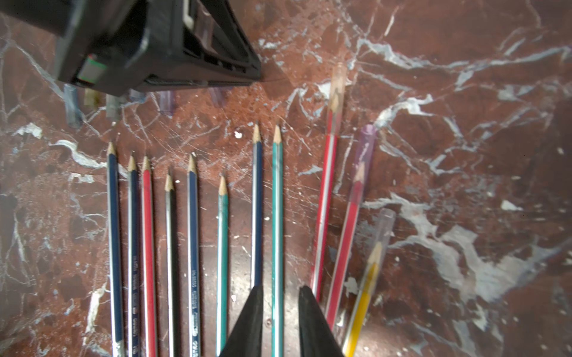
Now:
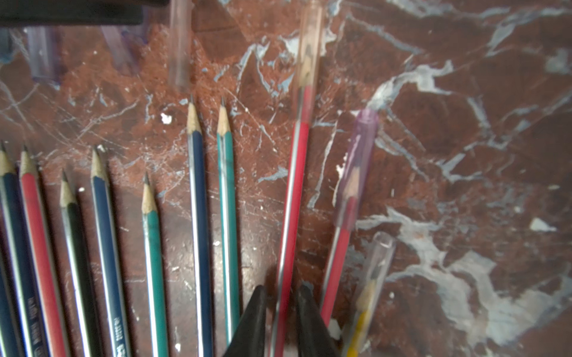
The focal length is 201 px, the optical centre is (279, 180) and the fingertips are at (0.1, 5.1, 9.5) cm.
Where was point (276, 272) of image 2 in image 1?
[310, 239]
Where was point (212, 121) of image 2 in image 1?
[268, 136]
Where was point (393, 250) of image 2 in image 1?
[394, 220]
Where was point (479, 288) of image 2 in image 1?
[466, 254]
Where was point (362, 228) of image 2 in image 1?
[372, 208]
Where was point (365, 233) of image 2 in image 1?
[375, 212]
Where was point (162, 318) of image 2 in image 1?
[225, 273]
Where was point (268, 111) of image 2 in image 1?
[306, 129]
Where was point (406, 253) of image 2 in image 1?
[406, 227]
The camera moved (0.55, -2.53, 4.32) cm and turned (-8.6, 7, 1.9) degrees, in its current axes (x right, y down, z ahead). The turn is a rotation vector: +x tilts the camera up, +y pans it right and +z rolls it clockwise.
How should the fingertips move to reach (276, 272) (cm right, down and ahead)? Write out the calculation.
In image 1: (310, 239)
Lens distortion: small
Without the rotation = (310, 239) rotated by (8.6, -7, -1.9) degrees = (286, 206)
Parallax in y = 206 - 272 = -66 px
Pixels from centre = 206 - 180 = 26 px
Depth = (focal length * move down - pixels from centre * move ahead) / parallax = (201 * (-2.53) - 26 * 4.32) / (-66) = (-508.53 - 112.32) / (-66) = -620.85 / (-66) = 9.4 cm
Right of the camera ≈ -0.1 cm
Down from the camera ≈ 4.0 cm
From the fingertips = (right, down, depth) - fingertips = (-0.1, 4.0, 9.4) - (0.1, 5.1, 9.5) = (-0.2, -1.1, -0.1) cm
Would the fingertips close on that exact spot? yes
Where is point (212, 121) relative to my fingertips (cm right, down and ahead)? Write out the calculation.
In image 1: (268, 136)
Lens distortion: small
Without the rotation = (268, 136) rotated by (8.6, -7, -1.9) degrees = (240, 103)
Parallax in x = 240 - 212 = 28 px
Pixels from centre = 240 - 279 = -39 px
Depth = (focal length * move right - pixels from centre * move ahead) / parallax = (201 * 0.55 - (-39) * 4.32) / 28 = (110.55 - (-168.48)) / 28 = 279.03 / 28 = 10.0 cm
Right of the camera ≈ -3.3 cm
Down from the camera ≈ -2.7 cm
From the fingertips = (right, down, depth) - fingertips = (-3.3, -2.7, 10.0) - (0.1, 5.1, 9.5) = (-3.4, -7.8, 0.5) cm
Would the fingertips close on that exact spot? no
